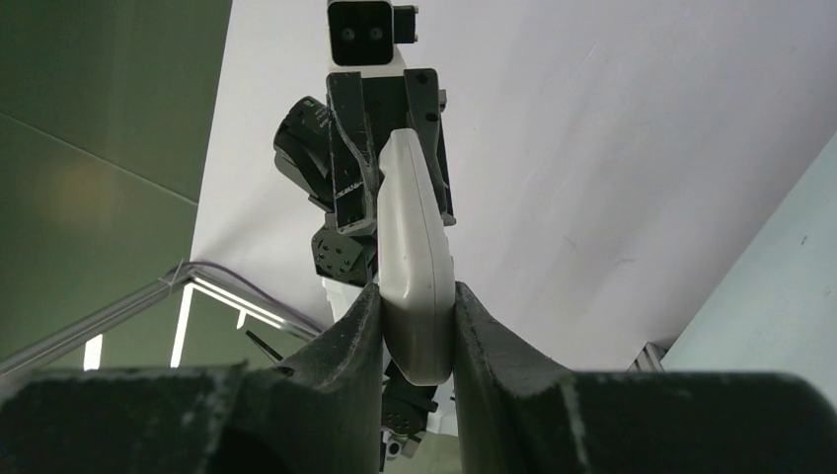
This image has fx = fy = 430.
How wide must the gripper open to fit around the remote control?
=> The remote control: about 1.0 inches.
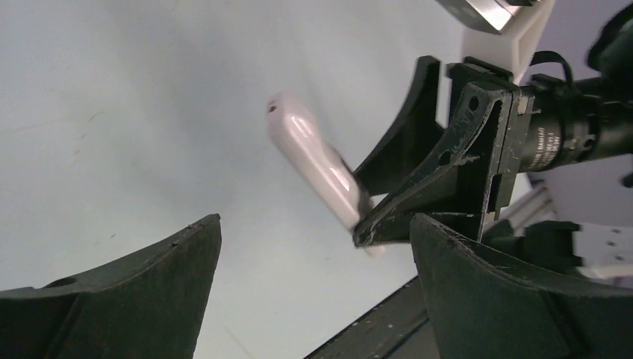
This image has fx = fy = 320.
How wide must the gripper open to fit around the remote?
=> The remote: about 0.9 inches.
